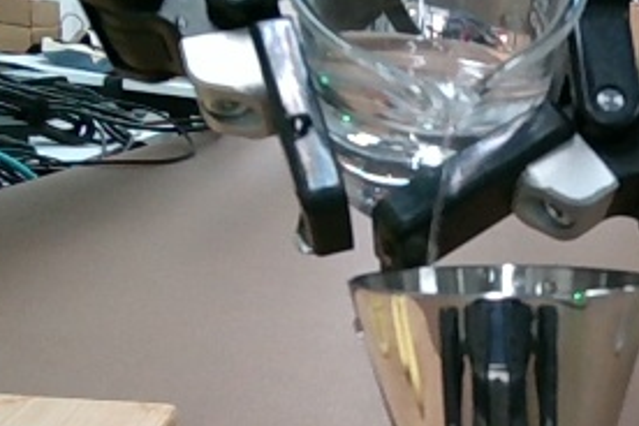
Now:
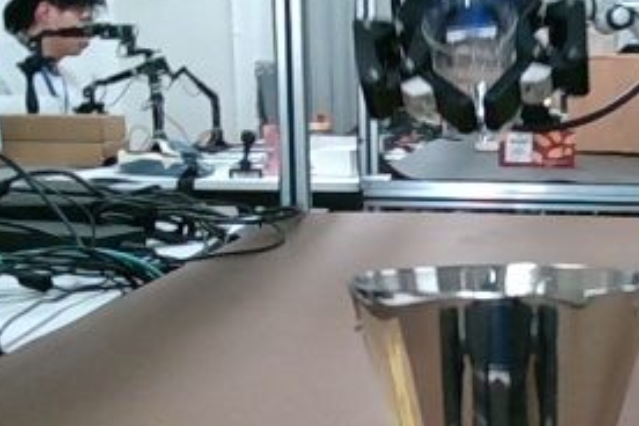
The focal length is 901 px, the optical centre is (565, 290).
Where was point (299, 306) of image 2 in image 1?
[179, 231]
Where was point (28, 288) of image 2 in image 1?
out of view
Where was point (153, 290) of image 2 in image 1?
[10, 196]
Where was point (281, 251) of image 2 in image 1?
[187, 165]
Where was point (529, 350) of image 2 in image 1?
moved
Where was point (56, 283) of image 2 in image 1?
out of view
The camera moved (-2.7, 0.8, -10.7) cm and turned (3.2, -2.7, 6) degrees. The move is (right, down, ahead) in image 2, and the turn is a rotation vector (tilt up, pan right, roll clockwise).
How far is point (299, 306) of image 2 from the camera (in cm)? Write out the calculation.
In image 1: (179, 231)
Lens distortion: small
With the camera's turn undone = (179, 231) rotated by (-3.2, 2.7, -6) degrees = (227, 320)
Parallax in x = 227 - 299 = -72 px
Pixels from centre = 227 - 565 = -338 px
Depth = (focal length * move right - pixels from centre * move ahead) / parallax = (901 * (-2.7) - (-338) * (-10.7)) / (-72) = (-2432.7 - 3616.6) / (-72) = -6049.3 / (-72) = 84.0 cm
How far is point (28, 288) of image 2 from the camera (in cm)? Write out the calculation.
In image 1: out of view, so can't triangulate
Depth by eye ~ 88.5 cm
